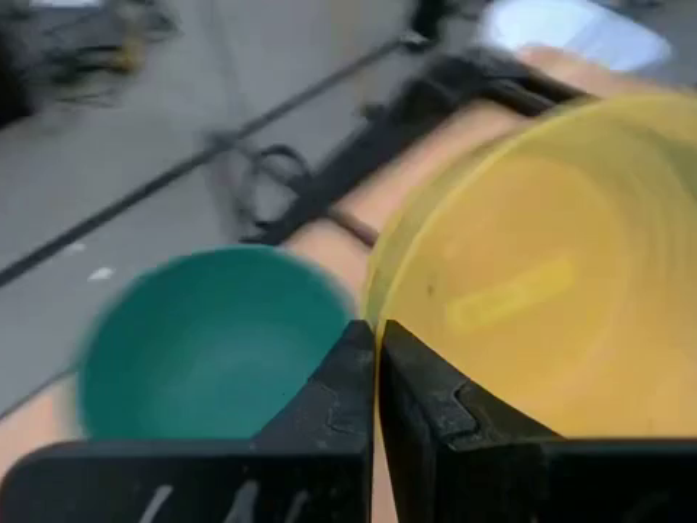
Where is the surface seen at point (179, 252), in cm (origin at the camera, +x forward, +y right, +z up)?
(158.4, -57.7, 3.2)

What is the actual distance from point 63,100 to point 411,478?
2562mm

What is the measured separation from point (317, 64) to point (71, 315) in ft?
5.177

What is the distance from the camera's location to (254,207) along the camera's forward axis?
1.640m

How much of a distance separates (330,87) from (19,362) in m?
1.635

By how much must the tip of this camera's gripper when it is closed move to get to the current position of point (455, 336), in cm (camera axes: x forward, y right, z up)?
(3.7, 2.6, -0.3)

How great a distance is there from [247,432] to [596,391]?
196 millimetres

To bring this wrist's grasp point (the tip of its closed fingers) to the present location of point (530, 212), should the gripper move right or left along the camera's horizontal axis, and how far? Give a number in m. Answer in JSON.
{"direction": "right", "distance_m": 0.047}

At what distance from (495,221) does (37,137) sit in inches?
92.56

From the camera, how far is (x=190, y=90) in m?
2.168

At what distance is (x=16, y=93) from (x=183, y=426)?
2.310 m

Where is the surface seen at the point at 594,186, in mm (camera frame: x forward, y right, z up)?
(141, 73, 22)

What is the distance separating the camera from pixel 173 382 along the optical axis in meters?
0.287

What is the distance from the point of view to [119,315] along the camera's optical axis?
26.5cm

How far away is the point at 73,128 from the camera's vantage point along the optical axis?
200.4 centimetres

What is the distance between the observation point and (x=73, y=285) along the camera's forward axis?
59.03 inches

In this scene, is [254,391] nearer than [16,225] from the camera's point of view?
Yes

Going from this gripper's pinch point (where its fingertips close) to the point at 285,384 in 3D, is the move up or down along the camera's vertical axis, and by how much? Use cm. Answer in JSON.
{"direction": "down", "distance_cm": 5.5}

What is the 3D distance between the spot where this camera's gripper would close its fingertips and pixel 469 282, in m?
0.048

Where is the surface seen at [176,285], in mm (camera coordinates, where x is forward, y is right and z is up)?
(283, -105, -15)

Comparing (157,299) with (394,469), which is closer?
(394,469)

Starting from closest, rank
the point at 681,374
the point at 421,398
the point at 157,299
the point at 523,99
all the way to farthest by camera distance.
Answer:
1. the point at 421,398
2. the point at 681,374
3. the point at 157,299
4. the point at 523,99

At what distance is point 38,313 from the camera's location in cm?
143.7

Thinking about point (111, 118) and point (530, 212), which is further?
point (111, 118)

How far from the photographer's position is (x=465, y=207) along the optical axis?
0.446 feet

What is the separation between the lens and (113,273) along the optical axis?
1528 mm

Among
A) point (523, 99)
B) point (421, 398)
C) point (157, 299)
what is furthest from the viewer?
point (523, 99)
